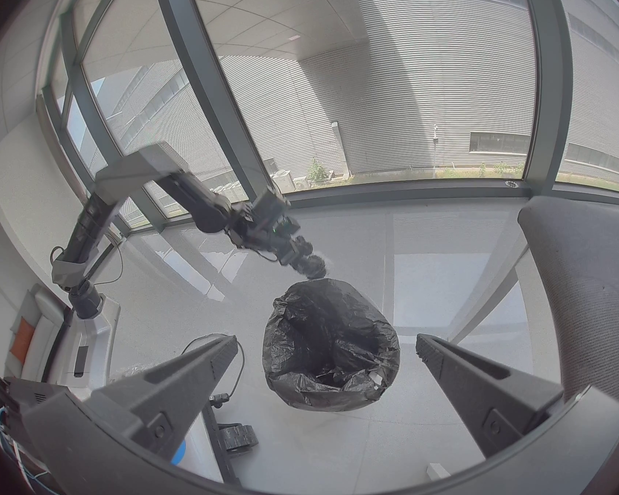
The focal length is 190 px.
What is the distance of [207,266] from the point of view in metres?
0.916

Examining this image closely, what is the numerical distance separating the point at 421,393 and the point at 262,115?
114.2 centimetres

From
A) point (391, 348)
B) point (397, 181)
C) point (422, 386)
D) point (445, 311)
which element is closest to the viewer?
point (391, 348)

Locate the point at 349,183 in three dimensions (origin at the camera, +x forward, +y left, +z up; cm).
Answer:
(86.4, -18.9, 30.8)

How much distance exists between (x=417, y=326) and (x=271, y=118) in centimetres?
97.8

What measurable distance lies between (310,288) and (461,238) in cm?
58.4

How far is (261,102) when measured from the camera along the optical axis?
70.7cm

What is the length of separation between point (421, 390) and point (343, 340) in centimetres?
26.6

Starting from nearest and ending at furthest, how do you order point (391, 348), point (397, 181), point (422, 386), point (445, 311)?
1. point (391, 348)
2. point (422, 386)
3. point (445, 311)
4. point (397, 181)

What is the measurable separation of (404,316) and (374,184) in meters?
0.596

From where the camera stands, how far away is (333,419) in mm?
361

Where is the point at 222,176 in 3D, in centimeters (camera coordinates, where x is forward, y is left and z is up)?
(100.0, 50.2, 40.4)

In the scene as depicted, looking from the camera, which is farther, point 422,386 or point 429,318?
point 429,318

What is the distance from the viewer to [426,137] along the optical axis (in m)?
0.607

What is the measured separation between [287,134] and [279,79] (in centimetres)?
24.8

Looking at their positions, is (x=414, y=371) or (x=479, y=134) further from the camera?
(x=479, y=134)

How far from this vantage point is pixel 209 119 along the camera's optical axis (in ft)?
2.267

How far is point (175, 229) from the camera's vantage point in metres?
1.373

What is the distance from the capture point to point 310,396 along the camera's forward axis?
240 millimetres

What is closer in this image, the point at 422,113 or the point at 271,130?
the point at 422,113

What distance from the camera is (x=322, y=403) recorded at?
22.9 centimetres

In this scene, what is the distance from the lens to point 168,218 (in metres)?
1.455

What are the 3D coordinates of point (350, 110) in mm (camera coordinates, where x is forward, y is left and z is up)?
(640, -155, 547)
